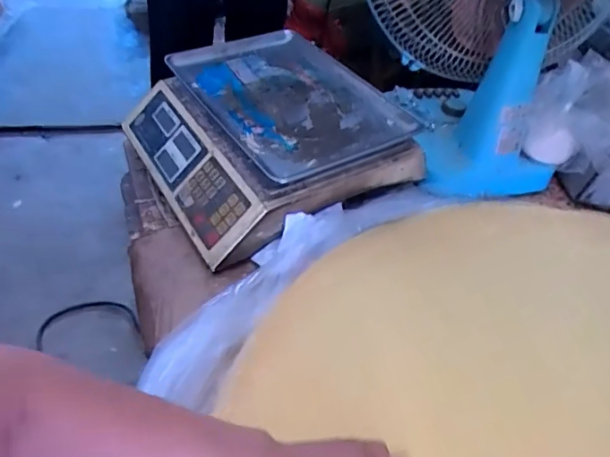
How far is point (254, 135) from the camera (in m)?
0.664
